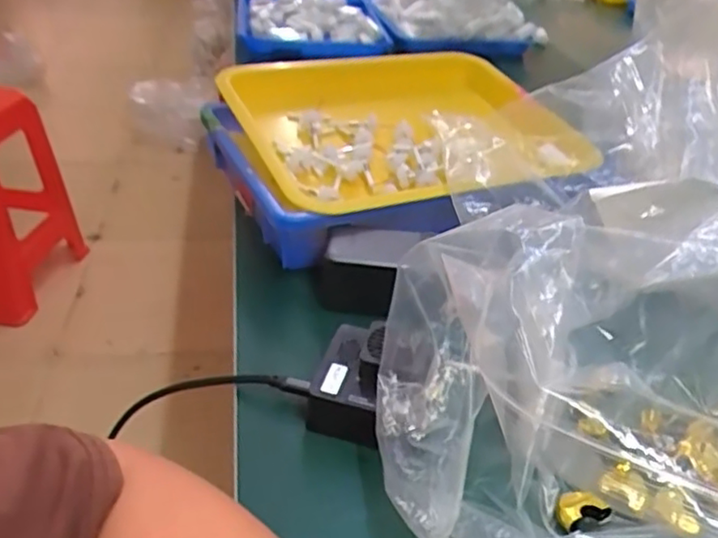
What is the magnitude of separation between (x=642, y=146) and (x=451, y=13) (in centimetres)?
56.6

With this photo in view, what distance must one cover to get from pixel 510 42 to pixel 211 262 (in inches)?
39.48

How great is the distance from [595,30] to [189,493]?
1.46 metres

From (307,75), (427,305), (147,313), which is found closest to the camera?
(427,305)

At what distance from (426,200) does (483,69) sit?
0.907 feet

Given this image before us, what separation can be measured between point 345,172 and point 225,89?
0.15 metres

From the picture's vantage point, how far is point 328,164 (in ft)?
1.92

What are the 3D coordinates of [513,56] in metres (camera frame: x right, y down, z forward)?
(0.267, -0.368, 1.104)

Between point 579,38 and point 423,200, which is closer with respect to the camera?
point 423,200

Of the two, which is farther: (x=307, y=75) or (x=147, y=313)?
(x=147, y=313)

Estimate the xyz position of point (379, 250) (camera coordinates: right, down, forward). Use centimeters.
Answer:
(1.6, -1.4, 48.5)

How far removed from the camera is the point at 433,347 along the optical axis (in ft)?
1.25

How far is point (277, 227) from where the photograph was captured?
50.6cm

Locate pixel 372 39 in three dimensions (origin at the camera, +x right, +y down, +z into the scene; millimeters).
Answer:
(22, -381, 1056)

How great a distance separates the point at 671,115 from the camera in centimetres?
54.3

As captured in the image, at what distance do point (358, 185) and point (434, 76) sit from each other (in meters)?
0.23

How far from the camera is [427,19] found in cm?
105.8

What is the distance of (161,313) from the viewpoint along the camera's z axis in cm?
185.4

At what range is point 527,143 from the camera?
60.4 centimetres

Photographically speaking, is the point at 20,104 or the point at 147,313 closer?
the point at 20,104

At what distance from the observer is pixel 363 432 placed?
1.278ft

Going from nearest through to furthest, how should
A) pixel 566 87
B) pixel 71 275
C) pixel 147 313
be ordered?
pixel 566 87
pixel 71 275
pixel 147 313

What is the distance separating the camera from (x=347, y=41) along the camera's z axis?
3.420ft
